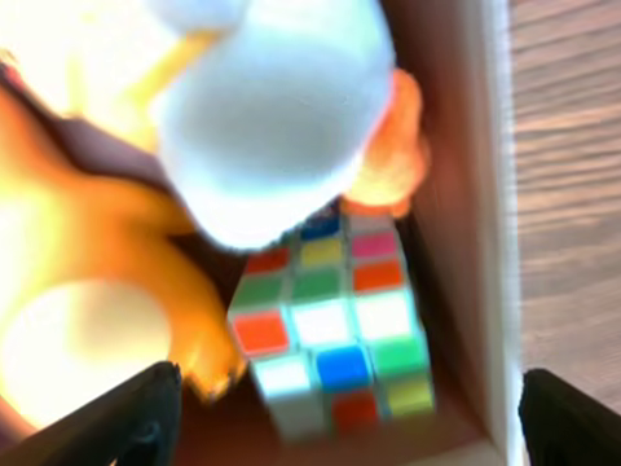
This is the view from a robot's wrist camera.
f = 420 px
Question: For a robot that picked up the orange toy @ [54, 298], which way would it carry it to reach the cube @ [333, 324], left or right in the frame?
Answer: right

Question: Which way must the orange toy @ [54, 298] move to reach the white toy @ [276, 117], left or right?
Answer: right

